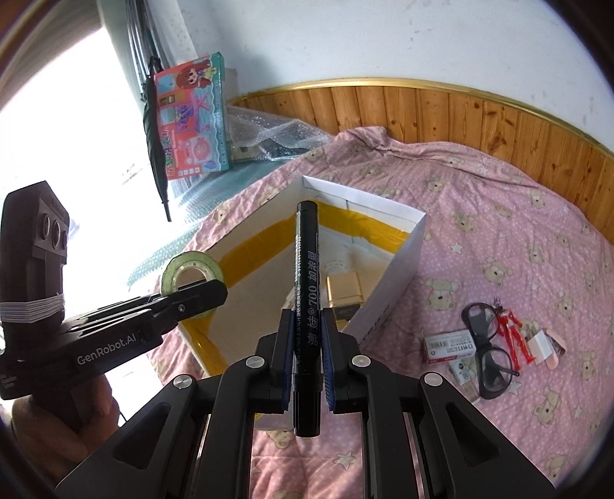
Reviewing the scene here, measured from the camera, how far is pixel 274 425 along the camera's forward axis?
0.190 metres

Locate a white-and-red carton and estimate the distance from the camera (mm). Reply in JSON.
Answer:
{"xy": [449, 346], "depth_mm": 244}

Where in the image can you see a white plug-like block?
(539, 346)

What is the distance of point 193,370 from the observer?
32.2 centimetres

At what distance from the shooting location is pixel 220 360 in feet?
0.971

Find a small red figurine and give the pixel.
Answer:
[512,334]

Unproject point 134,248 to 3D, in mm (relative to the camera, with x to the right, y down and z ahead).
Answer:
(-587, -19, 665)

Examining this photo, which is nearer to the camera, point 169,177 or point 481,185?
point 481,185

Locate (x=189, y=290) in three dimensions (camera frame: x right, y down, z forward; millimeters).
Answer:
(-74, 24, 140)

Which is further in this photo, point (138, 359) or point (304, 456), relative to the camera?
point (138, 359)

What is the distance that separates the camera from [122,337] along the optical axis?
7.3cm

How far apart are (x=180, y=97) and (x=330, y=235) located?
2.620 ft

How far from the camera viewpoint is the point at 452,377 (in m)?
0.231

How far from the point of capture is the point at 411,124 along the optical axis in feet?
1.751

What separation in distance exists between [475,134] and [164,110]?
3.433 ft

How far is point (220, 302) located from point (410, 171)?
1.786ft

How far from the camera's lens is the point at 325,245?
0.442 meters

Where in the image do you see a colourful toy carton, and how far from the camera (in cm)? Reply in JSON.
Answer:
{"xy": [192, 119], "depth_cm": 72.1}

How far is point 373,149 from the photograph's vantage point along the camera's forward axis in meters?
0.626

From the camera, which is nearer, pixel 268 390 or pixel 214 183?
pixel 268 390

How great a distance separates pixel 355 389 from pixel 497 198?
22.32 inches
